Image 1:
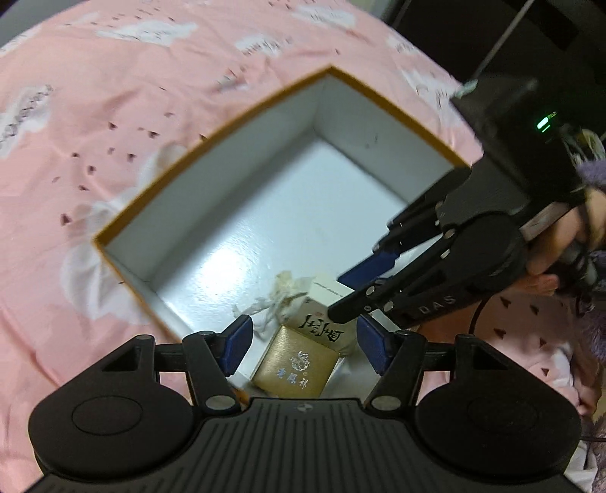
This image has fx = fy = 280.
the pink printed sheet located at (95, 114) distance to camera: 282 mm
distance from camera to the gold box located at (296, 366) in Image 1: 220 mm
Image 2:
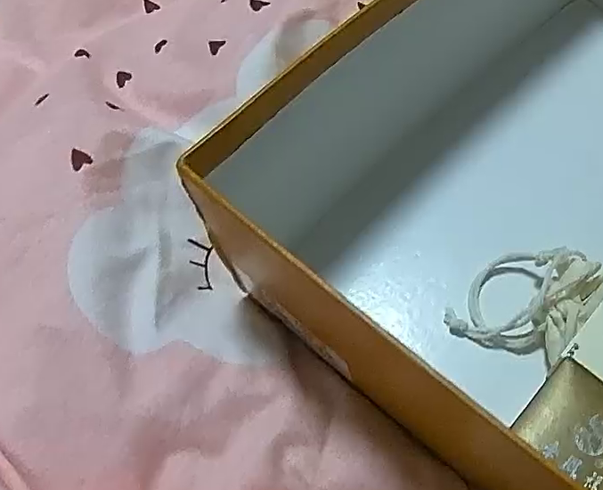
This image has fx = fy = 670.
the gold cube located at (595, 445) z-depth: 227 mm
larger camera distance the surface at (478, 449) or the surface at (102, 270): The surface at (102, 270)
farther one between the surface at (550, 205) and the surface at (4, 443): The surface at (550, 205)
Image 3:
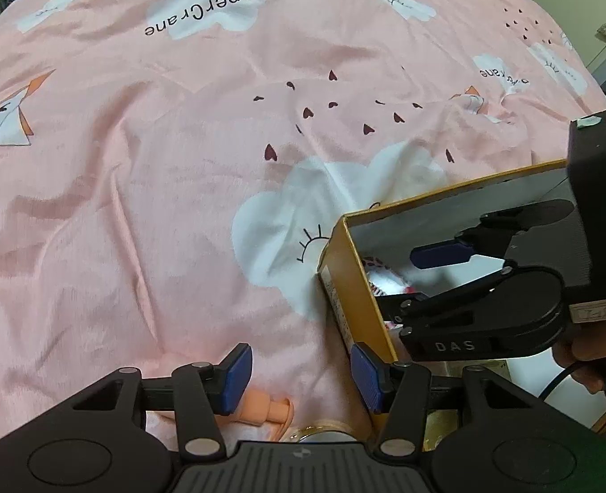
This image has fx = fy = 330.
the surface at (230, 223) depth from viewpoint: 232 mm
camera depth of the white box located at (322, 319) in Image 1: 213 mm
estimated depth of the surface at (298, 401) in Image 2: 280 mm
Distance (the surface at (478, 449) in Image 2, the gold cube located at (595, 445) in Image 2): 57 mm
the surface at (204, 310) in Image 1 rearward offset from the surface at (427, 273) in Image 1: 116 mm
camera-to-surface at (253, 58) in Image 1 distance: 454 mm
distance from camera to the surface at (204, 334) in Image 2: 290 mm
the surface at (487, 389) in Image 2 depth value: 282 mm
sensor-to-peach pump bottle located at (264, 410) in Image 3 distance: 208 mm
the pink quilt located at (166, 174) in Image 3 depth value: 233 mm
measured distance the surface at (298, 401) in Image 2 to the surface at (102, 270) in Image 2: 104 mm
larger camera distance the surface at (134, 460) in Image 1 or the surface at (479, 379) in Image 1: The surface at (479, 379) in Image 1
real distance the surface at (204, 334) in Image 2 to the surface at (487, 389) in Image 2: 128 mm
